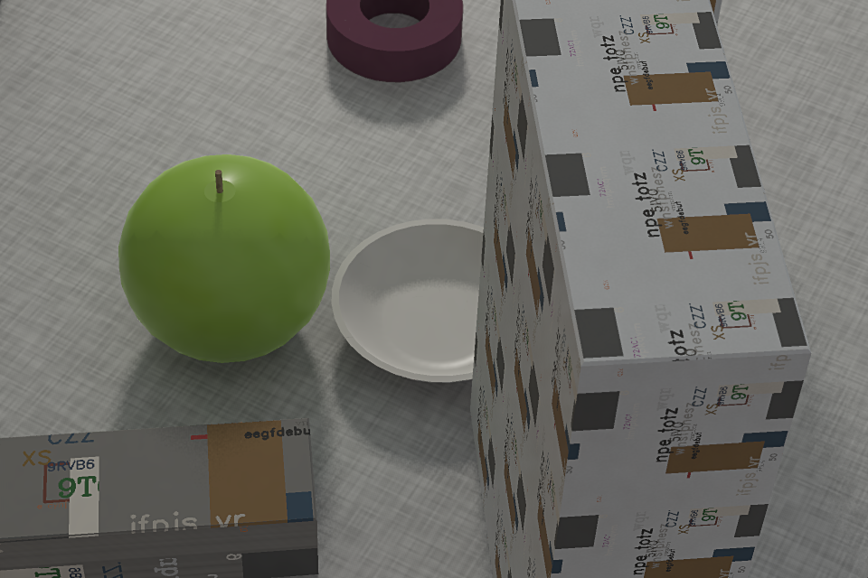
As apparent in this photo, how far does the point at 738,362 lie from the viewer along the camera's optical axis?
0.485 m

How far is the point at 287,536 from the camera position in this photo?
68.2cm

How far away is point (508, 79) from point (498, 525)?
0.172 m

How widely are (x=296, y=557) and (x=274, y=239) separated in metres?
0.118

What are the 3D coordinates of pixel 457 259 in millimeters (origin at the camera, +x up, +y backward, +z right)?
(12, -797, 10)

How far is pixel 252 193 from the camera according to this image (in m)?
0.725

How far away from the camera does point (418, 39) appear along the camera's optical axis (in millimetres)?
867

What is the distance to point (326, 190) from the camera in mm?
830

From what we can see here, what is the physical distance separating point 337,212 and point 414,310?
0.066 meters

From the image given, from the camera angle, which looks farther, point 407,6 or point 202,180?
point 407,6

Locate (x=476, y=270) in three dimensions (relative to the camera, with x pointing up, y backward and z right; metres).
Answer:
(0.008, -0.795, 0.017)

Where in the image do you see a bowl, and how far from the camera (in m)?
(413, 299), 0.786 m

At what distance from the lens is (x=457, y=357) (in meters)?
0.767

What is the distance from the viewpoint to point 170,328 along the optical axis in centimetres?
72.8

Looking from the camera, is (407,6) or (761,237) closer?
(761,237)

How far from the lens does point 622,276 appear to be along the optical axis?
49.9cm

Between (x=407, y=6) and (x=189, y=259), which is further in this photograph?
(x=407, y=6)

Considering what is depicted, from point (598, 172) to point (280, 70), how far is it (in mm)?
379
